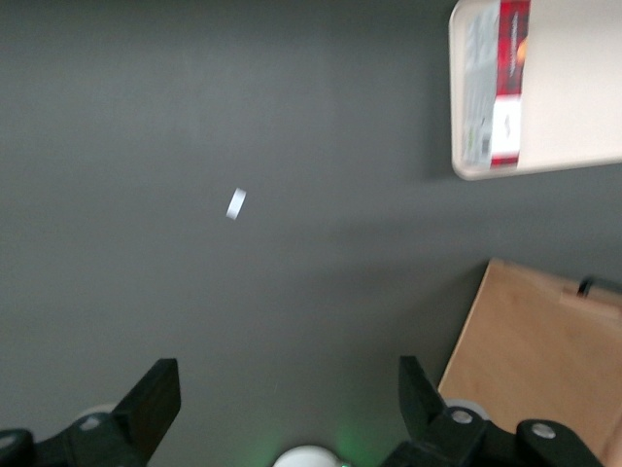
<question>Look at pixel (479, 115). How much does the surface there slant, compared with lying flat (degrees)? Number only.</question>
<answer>89</answer>
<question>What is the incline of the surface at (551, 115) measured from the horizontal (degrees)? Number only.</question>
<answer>0</answer>
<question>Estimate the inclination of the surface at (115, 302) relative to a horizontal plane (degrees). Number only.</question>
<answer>0</answer>
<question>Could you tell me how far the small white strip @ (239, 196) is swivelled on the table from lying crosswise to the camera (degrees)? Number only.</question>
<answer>65</answer>
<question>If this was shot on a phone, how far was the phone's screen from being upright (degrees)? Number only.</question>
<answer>75</answer>
